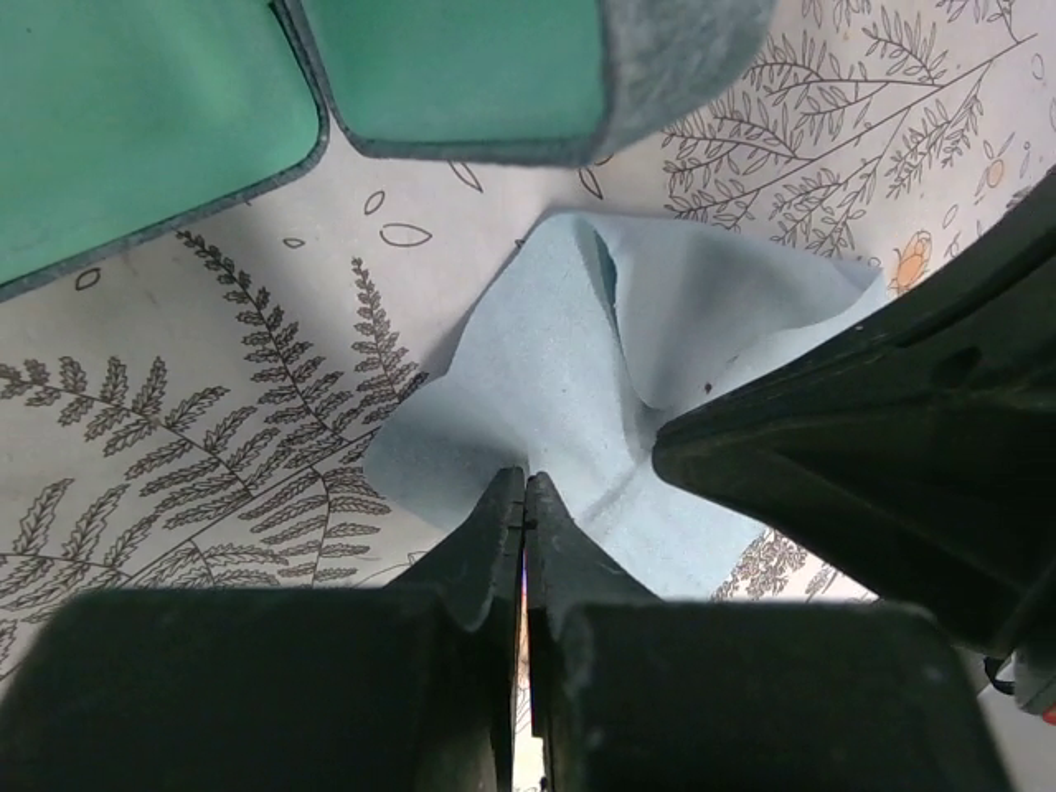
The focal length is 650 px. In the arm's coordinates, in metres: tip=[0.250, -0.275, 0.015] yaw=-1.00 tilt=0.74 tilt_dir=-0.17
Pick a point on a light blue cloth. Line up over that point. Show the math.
Light blue cloth: at (621, 322)
Where the gripper would land: (512, 478)
Error right in the image ≈ 0.028 m
Error up in the image ≈ 0.036 m
Image right, in the arm's axes = (cos(yaw), sin(yaw)) = (cos(-1.00), sin(-1.00)) = (0.540, -0.841)
Image up, in the arm's axes = (-sin(yaw), cos(yaw)) = (0.841, 0.540)
Move = error right * image right + error up * image up = 0.028 * (0.540, -0.841) + 0.036 * (0.841, 0.540) = (0.045, -0.004) m
Goal = tip + move = (0.250, -0.275) + (0.045, -0.004) = (0.295, -0.279) m
Distance to move = sqrt(0.045^2 + (-0.004)^2) = 0.045 m
Lined up already (within 0.02 m)? 0.045 >= 0.02, so no
